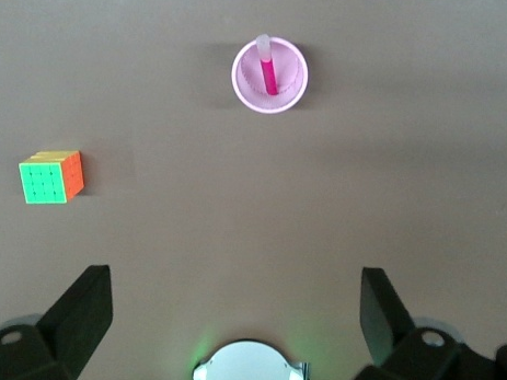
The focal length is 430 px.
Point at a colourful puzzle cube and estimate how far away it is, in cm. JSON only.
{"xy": [52, 174], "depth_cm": 57.9}
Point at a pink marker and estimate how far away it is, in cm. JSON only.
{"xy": [263, 41], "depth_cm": 48.0}
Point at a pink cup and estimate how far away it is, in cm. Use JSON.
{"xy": [253, 100], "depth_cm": 53.4}
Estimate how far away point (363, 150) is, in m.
0.621
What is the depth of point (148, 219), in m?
0.658
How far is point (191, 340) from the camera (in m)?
0.715
